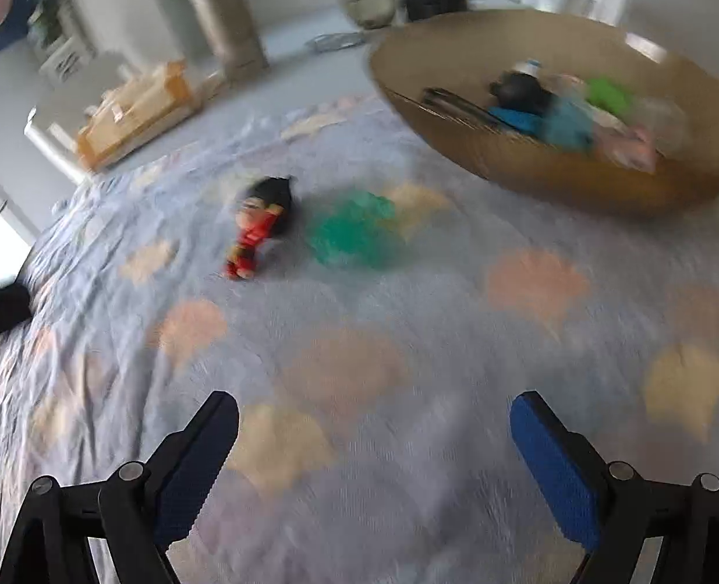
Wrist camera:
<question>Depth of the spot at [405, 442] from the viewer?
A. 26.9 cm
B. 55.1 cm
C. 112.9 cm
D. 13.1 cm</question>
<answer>D</answer>
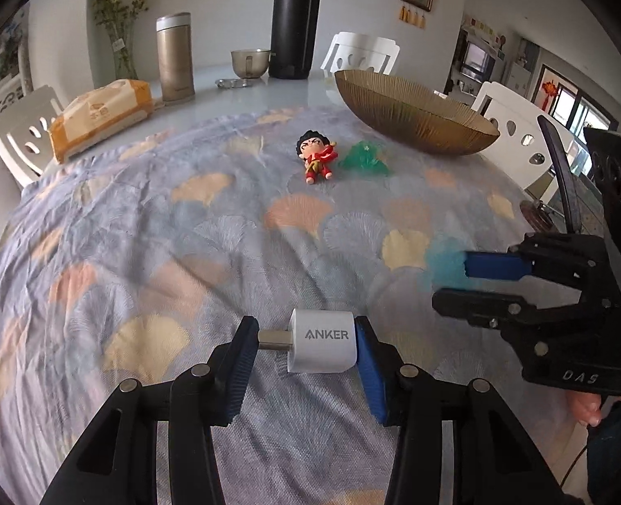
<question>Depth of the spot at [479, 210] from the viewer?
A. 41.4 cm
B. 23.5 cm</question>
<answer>B</answer>
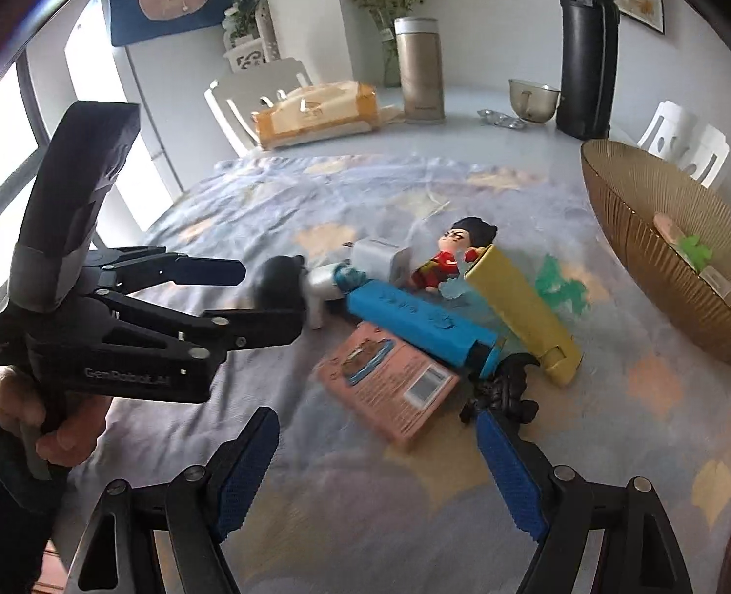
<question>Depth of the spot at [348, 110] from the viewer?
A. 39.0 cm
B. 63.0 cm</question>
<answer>A</answer>
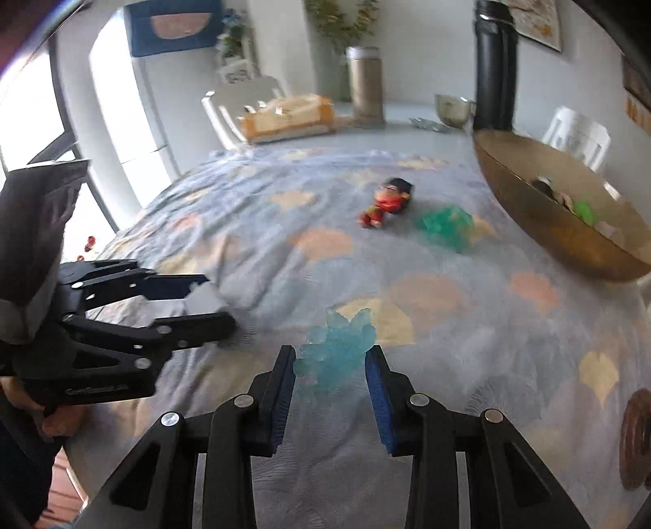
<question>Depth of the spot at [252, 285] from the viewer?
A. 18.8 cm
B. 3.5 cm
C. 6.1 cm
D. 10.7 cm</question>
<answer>A</answer>
